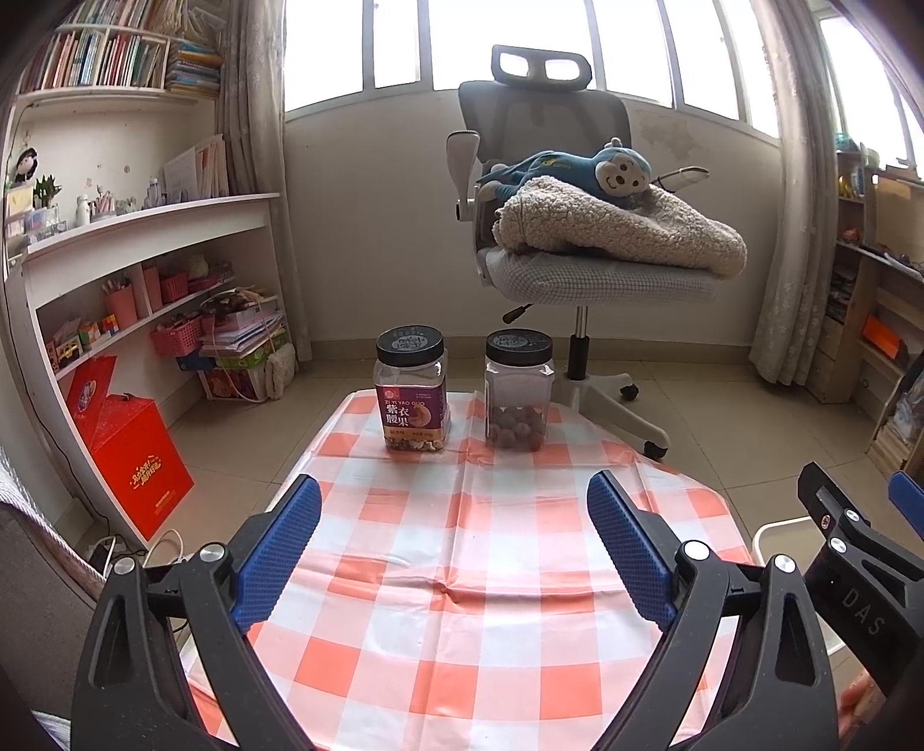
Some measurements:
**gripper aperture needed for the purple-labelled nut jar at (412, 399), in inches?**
3.8 in.

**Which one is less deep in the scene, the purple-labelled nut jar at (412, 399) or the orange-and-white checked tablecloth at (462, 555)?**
The orange-and-white checked tablecloth.

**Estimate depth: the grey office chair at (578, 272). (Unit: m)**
0.524 m.

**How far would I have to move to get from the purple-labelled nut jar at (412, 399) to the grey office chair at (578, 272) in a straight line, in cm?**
32.5 cm.

